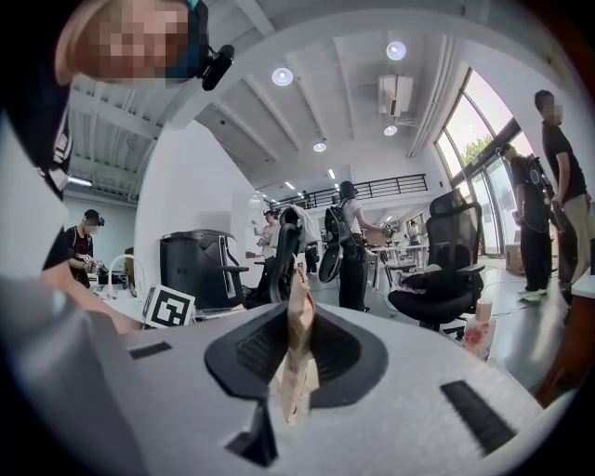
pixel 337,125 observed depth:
4.7 m
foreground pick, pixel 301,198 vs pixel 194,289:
Pixel 194,289
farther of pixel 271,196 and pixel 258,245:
Pixel 271,196
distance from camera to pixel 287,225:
0.9 m
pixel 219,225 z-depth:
2.6 m
